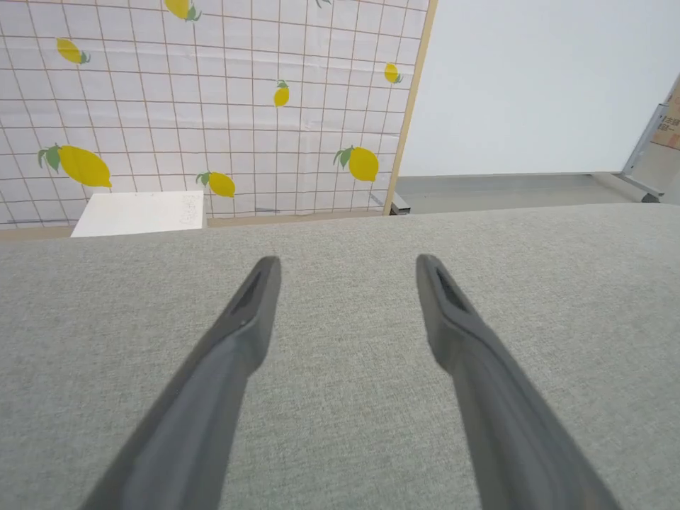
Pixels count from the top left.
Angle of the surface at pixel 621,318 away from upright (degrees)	90
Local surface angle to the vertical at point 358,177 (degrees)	3
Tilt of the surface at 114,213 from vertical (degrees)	87
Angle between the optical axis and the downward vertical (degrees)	55
